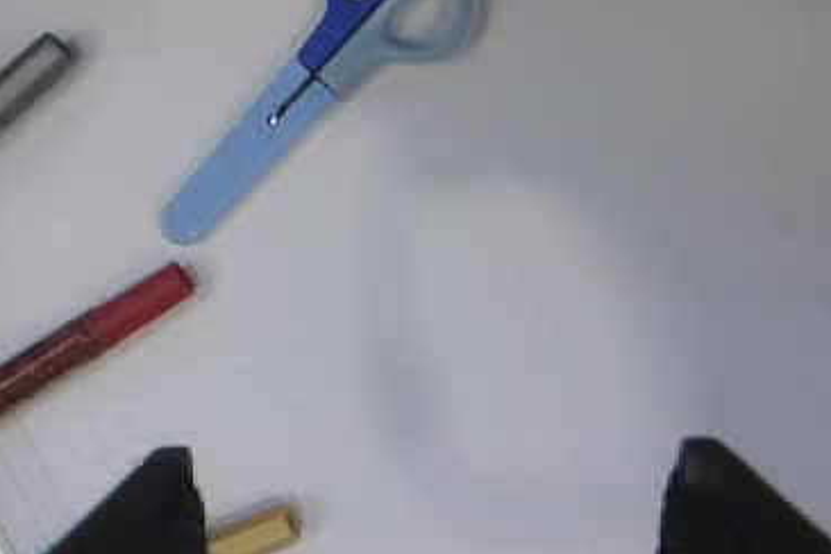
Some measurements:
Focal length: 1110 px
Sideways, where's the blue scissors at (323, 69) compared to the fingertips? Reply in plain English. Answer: Maybe 2.7 cm to the left.
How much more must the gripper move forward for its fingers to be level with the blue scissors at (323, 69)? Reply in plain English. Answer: Roughly 23.6 cm.
